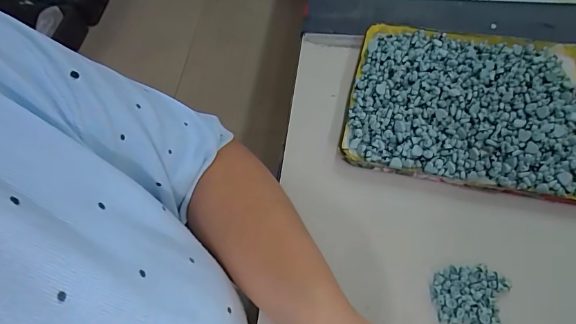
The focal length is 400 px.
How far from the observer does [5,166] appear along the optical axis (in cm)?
19.5

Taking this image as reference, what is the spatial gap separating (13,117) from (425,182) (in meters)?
0.318

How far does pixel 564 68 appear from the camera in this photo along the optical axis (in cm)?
41.6

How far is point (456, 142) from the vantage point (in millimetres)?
377

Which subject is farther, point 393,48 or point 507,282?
point 393,48

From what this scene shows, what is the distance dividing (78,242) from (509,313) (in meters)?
0.309

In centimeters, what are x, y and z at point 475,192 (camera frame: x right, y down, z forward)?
(17.8, 2.9, 36.2)

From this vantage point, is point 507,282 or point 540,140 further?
point 540,140

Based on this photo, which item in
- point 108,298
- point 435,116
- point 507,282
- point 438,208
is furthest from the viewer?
point 435,116

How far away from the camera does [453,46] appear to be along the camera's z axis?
0.447 metres

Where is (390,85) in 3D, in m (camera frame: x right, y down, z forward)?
(0.112, -0.084, 0.422)

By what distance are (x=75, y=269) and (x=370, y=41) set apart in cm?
38.3

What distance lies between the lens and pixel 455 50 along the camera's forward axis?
1.448 feet

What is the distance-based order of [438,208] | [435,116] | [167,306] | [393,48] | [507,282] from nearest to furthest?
[167,306] → [507,282] → [438,208] → [435,116] → [393,48]

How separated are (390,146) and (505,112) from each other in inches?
4.86

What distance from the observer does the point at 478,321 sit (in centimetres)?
30.7

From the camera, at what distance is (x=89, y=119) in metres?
0.245

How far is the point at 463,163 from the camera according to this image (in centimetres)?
37.0

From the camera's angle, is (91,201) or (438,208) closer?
(91,201)

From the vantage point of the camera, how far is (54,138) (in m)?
0.216

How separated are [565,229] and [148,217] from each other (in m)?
0.344

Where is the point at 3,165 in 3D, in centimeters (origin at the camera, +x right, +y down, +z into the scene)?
(-13.0, 0.1, 19.4)

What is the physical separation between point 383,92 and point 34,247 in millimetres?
336
